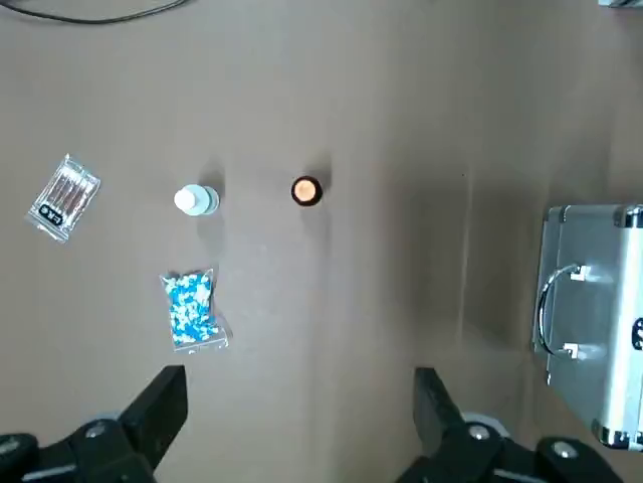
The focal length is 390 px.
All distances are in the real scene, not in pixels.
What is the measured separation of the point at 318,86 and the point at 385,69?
10.9cm

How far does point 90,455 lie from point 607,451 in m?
0.867

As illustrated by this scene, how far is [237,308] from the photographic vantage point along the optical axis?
662mm

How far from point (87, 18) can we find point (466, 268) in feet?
2.405

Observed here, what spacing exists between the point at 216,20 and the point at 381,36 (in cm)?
26.2

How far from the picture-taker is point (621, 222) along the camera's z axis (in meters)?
0.394

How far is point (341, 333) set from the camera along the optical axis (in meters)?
0.665

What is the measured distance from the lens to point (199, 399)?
0.680 metres

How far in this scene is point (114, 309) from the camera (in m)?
0.664

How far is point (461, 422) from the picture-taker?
0.343 feet

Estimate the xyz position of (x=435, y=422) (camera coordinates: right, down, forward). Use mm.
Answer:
(32, 49, 109)

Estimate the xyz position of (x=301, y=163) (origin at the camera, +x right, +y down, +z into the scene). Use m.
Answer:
(-0.035, -0.136, 0.636)

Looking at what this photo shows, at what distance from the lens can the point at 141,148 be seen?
0.636 meters

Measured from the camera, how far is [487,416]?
67.8 centimetres

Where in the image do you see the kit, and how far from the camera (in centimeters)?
(592, 341), 43.9 centimeters

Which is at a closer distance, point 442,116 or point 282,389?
point 442,116
